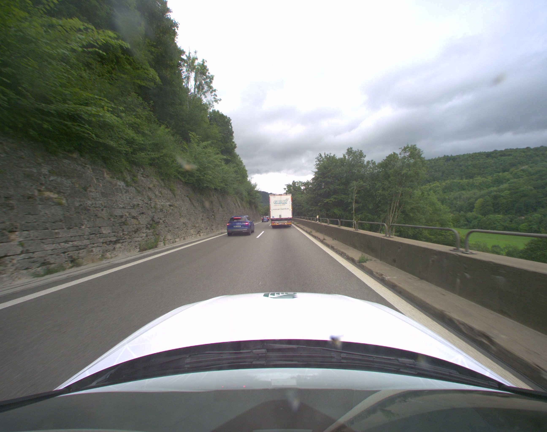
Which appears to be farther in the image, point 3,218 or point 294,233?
point 294,233

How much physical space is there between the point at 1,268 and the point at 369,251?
9.70 m

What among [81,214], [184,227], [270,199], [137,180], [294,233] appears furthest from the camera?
[270,199]

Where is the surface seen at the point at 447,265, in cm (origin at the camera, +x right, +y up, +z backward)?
(302, -89, -364)

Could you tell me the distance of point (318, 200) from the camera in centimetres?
5505

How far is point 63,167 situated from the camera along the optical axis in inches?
271

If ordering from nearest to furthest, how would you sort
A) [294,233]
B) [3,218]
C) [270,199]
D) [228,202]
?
[3,218] < [294,233] < [270,199] < [228,202]

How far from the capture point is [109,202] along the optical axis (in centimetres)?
832

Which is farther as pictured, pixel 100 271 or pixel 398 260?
pixel 100 271

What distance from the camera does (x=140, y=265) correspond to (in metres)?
6.70

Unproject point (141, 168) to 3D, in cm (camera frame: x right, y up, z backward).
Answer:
(-742, 249, -1114)

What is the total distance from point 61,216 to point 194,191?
37.4 ft

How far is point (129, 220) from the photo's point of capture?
9.17 m

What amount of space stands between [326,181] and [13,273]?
174 ft

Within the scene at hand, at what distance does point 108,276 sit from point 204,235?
11.2 metres

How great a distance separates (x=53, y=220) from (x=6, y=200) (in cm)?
105

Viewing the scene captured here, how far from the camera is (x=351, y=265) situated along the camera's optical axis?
6.02 meters

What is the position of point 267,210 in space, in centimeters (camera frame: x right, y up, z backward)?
(-115, 46, -2274)

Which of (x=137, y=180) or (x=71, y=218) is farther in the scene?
(x=137, y=180)

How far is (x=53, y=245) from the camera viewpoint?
5.86m

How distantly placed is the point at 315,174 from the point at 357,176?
10.6 m

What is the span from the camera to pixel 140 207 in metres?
10.2

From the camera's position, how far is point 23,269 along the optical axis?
5.08 metres
